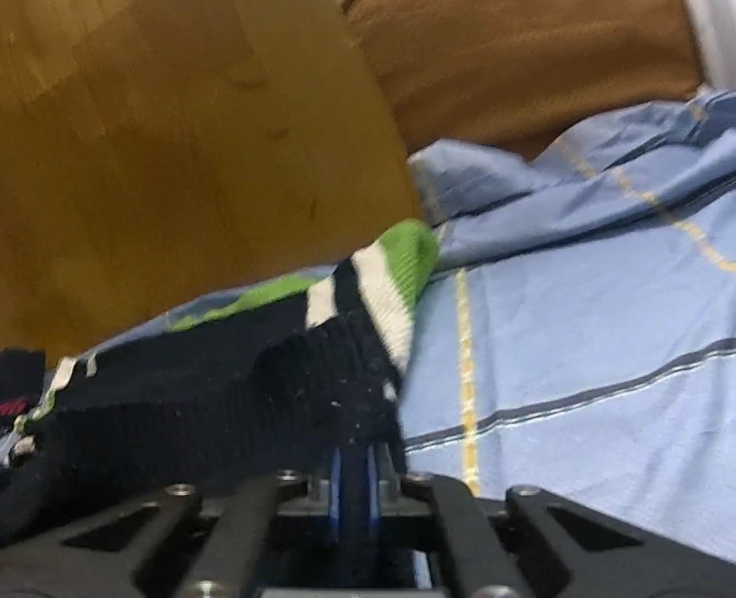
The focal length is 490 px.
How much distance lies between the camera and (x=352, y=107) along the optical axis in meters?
0.39

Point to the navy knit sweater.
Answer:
(204, 404)

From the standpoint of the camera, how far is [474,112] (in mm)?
373

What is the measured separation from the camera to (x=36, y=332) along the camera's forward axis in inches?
21.54

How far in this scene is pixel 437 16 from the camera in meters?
0.34

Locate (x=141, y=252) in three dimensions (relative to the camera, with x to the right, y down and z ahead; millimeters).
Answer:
(-237, -53, 475)

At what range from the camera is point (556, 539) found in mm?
67

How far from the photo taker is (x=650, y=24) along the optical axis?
12.39 inches

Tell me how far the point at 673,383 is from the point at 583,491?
0.06m

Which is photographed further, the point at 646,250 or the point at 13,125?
the point at 13,125

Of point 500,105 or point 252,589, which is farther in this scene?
point 500,105

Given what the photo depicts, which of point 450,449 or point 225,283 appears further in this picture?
point 225,283

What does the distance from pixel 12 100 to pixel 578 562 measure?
2.015 ft

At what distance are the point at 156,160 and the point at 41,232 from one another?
0.639 ft

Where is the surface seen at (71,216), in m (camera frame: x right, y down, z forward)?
(-0.327, -0.098, 0.469)

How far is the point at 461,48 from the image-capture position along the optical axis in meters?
0.35

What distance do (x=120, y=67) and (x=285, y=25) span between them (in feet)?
0.56

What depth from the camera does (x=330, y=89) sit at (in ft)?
1.25
